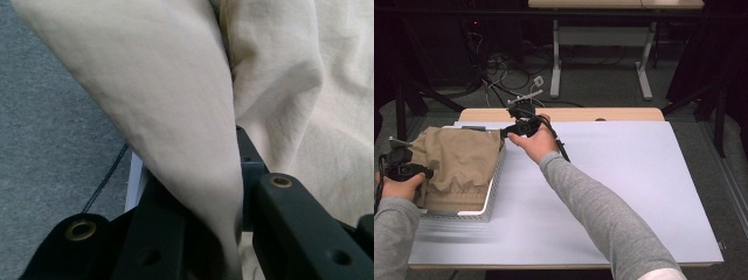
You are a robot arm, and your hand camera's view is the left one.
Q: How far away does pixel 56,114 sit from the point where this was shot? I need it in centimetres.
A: 76.2 cm.
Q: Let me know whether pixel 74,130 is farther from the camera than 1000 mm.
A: Nope.
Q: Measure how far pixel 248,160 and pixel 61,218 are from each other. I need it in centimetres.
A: 78.2 cm.
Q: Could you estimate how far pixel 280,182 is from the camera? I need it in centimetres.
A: 7.7 cm.
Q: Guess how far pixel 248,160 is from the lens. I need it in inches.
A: 3.4 in.
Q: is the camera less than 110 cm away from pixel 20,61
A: Yep.
